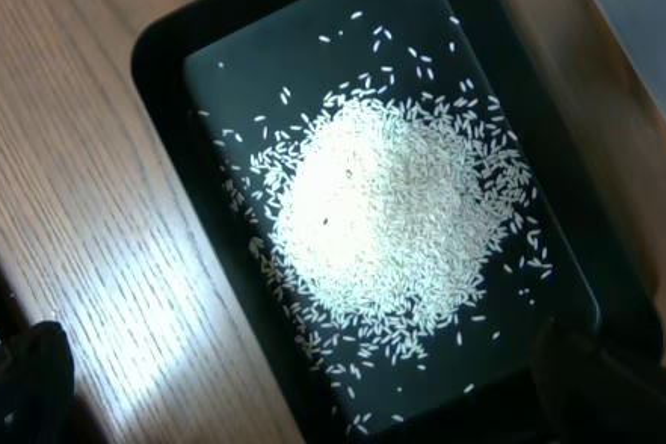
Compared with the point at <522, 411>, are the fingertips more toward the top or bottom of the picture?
The fingertips are closer to the top edge than the point at <522, 411>.

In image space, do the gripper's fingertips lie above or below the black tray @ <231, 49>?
In the image, the gripper's fingertips are below the black tray @ <231, 49>.

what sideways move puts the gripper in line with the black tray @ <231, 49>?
From here, 3.9 cm to the left.

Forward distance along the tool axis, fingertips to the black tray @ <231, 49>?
Still 21.9 cm.

